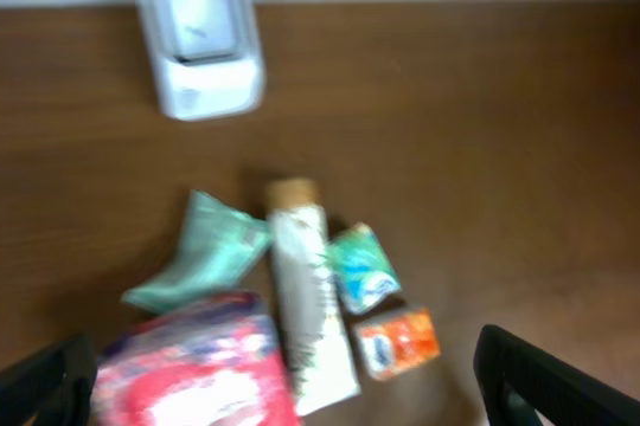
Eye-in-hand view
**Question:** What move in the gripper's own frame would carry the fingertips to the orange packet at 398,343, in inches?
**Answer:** right: 4.3 in / down: 8.2 in / forward: 8.3 in

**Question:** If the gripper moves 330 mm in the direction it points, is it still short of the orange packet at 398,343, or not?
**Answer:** nope

